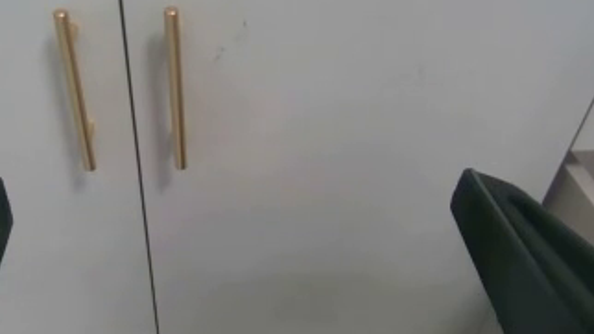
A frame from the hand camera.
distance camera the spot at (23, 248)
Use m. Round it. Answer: 0.56 m
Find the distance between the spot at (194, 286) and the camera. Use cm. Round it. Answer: 64 cm
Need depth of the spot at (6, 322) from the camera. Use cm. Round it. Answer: 63 cm
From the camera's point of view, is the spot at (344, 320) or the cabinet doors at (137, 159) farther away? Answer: the spot at (344, 320)
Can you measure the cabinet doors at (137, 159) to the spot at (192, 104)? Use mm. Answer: 77 mm
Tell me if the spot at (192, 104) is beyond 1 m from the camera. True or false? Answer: false
